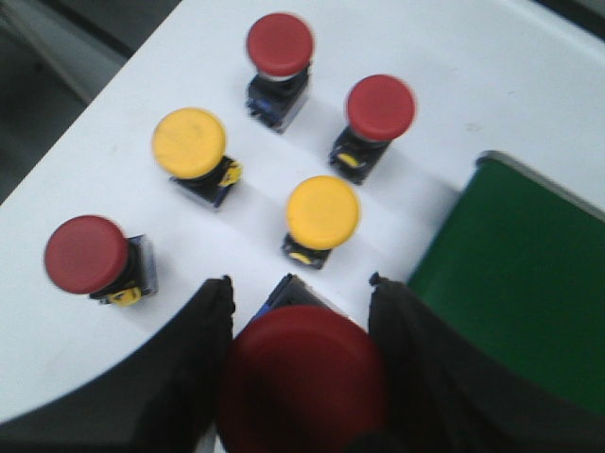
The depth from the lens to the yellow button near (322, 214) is 23.2 cm.
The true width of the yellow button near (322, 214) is 3.7 cm.
